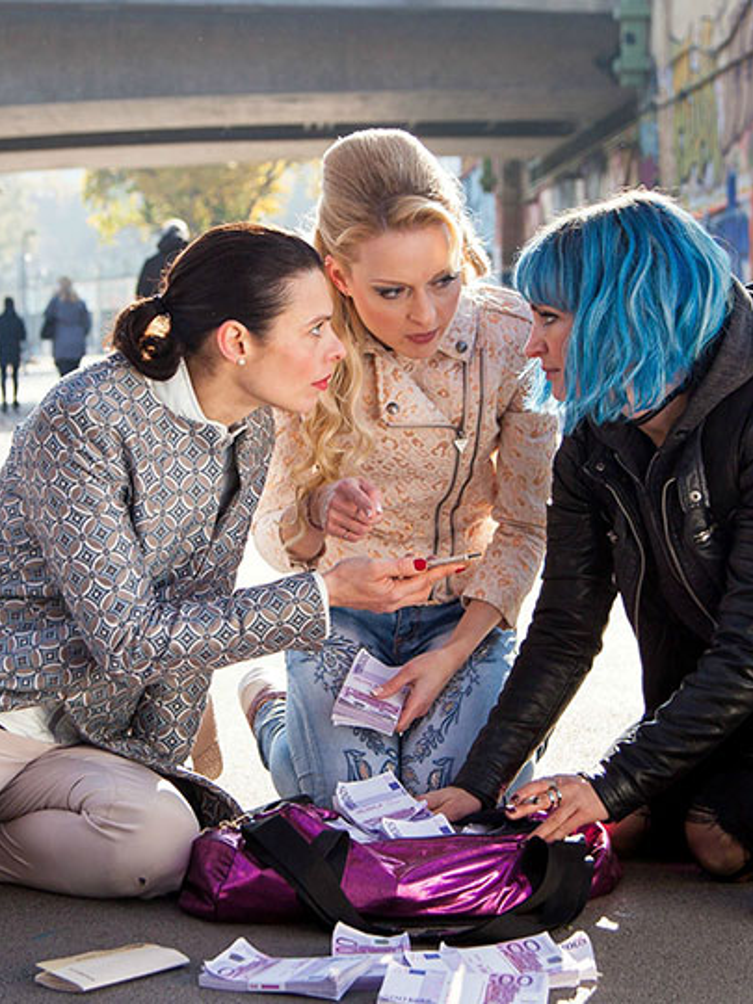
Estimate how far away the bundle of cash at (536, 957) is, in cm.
285.2
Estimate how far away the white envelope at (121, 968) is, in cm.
288.9
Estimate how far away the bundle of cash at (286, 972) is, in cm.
282.2
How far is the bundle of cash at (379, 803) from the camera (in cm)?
342.8
